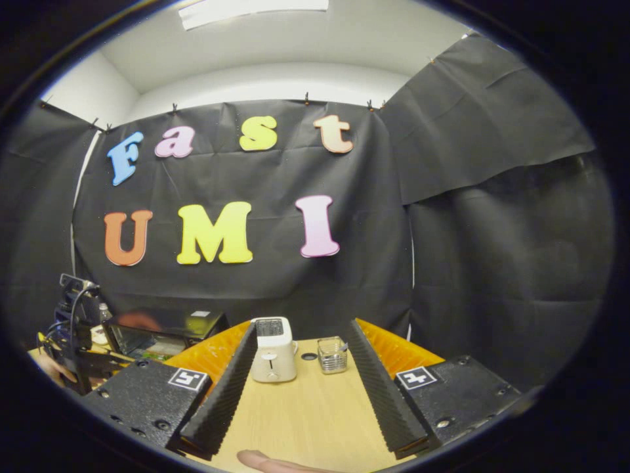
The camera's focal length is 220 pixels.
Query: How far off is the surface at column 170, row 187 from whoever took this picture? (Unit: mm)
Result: 840 millimetres
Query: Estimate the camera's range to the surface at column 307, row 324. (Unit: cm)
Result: 88.9 centimetres
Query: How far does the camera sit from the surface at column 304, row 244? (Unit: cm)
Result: 93.1 centimetres
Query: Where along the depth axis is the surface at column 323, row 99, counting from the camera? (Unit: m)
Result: 1.062 metres
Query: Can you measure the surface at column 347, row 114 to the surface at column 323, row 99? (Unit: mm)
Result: 202 millimetres
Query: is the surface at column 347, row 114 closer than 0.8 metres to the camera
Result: No
